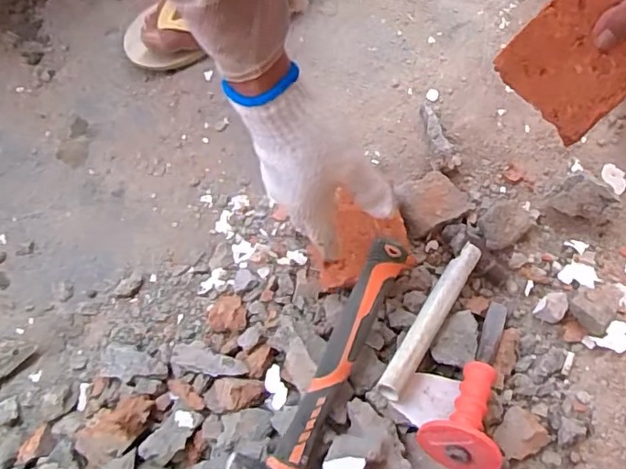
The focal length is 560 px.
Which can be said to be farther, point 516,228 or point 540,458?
point 516,228

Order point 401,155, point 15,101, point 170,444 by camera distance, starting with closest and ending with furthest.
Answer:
point 170,444, point 401,155, point 15,101

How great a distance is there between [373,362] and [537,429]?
0.174m

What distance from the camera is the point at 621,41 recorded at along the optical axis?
1.332 ft

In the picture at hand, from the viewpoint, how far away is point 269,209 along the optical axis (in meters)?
0.710

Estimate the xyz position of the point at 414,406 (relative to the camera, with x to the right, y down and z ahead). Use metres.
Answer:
(0.102, 0.167, 0.538)

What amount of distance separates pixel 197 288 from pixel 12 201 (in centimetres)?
26.6

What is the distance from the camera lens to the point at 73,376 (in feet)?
2.229

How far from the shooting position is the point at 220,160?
0.740 meters

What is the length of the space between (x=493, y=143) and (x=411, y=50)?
171 mm

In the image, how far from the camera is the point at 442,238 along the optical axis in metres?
0.638

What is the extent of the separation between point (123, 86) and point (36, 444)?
444mm

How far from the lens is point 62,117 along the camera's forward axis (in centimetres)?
77.9

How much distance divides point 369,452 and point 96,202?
0.466 m

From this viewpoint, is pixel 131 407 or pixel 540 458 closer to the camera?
pixel 540 458

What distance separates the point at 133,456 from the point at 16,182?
0.377m

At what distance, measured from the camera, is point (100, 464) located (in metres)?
0.622

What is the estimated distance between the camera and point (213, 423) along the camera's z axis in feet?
2.024

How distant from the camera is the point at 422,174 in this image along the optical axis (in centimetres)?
69.0

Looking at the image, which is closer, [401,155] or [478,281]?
[478,281]

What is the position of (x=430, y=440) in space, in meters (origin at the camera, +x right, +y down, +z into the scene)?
(0.108, 0.185, 0.495)

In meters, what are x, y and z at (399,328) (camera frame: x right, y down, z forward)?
(0.096, 0.101, 0.599)

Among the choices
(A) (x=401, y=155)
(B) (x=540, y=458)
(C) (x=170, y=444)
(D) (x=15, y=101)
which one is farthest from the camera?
(D) (x=15, y=101)
